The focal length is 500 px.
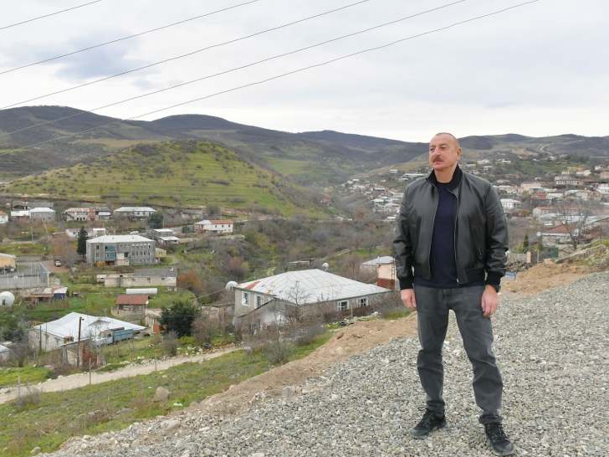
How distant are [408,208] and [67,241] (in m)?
57.8

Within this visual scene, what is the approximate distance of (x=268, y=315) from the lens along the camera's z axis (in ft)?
77.3

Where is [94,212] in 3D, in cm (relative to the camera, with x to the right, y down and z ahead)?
(-2971, -231, 6924)

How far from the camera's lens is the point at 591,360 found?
18.0 feet

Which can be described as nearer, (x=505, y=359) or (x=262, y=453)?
(x=262, y=453)

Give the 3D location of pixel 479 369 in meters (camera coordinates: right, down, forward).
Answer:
(1.20, 0.97, 3.51)

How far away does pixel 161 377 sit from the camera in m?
13.6

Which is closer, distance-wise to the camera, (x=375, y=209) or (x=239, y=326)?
(x=239, y=326)

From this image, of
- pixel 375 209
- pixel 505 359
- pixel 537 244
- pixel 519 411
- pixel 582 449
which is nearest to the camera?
pixel 582 449

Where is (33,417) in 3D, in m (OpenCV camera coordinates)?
(-6.09, 4.23, 10.79)

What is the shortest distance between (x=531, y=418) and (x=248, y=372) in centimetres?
698

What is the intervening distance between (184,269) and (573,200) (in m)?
34.9

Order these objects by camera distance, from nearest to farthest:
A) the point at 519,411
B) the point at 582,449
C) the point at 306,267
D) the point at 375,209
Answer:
the point at 582,449 < the point at 519,411 < the point at 306,267 < the point at 375,209

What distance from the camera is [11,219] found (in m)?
62.7

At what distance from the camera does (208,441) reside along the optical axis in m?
3.96

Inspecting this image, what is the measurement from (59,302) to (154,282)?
8.47m

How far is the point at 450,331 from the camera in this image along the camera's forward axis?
7191 mm

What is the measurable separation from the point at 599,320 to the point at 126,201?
7643 cm

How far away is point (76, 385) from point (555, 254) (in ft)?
68.7

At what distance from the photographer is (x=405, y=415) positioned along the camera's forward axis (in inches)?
162

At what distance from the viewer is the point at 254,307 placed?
1093 inches

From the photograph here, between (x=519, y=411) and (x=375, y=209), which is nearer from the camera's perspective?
(x=519, y=411)

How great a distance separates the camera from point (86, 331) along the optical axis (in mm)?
28400
